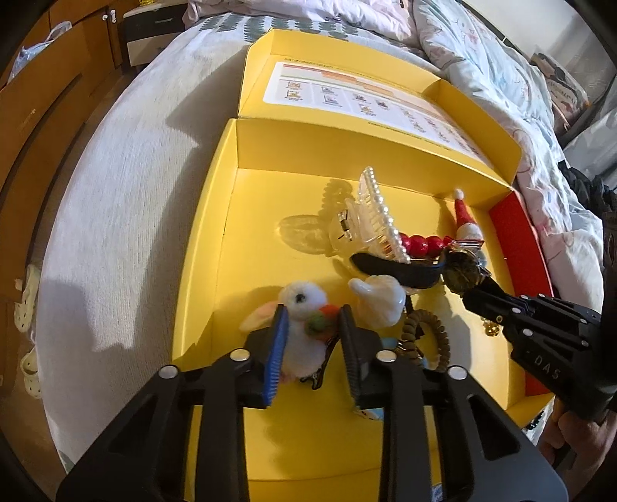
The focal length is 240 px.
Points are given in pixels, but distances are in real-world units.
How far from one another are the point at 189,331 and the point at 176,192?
11.4cm

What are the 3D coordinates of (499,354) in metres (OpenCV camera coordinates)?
(0.187, 0.101, 0.164)

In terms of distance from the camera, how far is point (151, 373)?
0.11m

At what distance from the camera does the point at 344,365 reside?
14.1cm

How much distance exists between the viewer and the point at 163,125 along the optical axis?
0.18 meters

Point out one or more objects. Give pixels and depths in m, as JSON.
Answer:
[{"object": "watch", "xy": [463, 272], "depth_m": 0.154}, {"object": "white plush bunny hair clip", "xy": [303, 309], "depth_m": 0.122}, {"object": "yellow box", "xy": [347, 146], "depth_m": 0.183}]

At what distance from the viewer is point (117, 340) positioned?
4.43 inches

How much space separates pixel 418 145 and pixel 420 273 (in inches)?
4.73

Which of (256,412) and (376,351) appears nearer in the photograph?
(376,351)

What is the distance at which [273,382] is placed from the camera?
0.07m

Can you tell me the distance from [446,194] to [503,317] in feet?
0.51

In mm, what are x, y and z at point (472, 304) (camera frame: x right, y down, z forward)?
(123, 40, 147)

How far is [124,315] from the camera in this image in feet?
0.39

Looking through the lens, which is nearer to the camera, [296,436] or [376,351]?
[376,351]

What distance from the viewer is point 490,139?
0.23 m

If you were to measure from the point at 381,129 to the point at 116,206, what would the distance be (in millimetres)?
235

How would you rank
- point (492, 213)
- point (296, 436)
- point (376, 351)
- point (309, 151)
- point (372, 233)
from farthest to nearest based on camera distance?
point (492, 213) → point (309, 151) → point (372, 233) → point (296, 436) → point (376, 351)

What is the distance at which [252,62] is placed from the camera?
14.3 centimetres
